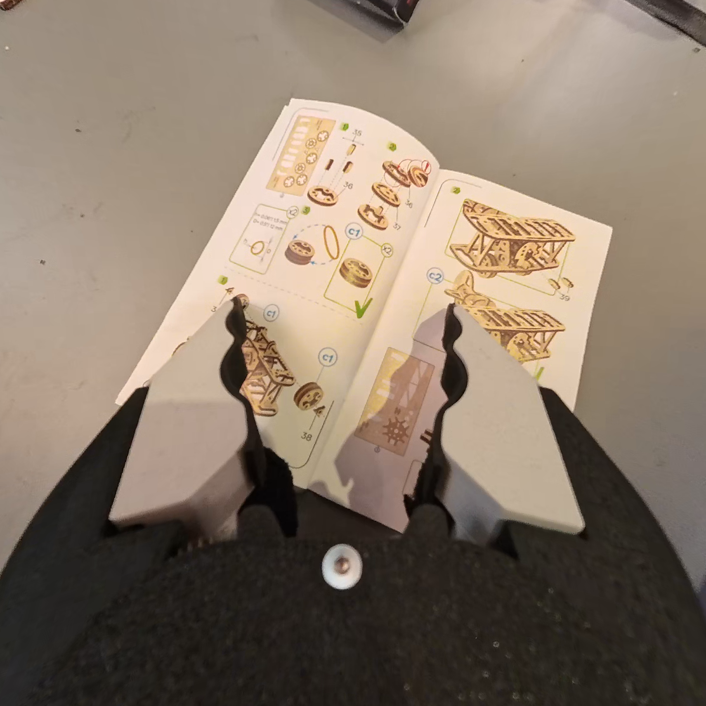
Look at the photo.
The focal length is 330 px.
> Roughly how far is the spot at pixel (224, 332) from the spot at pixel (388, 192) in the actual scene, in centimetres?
Approximately 11 centimetres.
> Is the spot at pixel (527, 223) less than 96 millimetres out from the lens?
No
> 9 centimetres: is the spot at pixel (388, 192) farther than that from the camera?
Yes
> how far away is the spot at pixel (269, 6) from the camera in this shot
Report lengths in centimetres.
It's 18 centimetres away.
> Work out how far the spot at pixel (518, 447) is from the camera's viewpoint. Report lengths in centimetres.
It's about 7 centimetres away.
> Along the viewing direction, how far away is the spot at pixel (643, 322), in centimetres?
Somewhere near 15 centimetres.
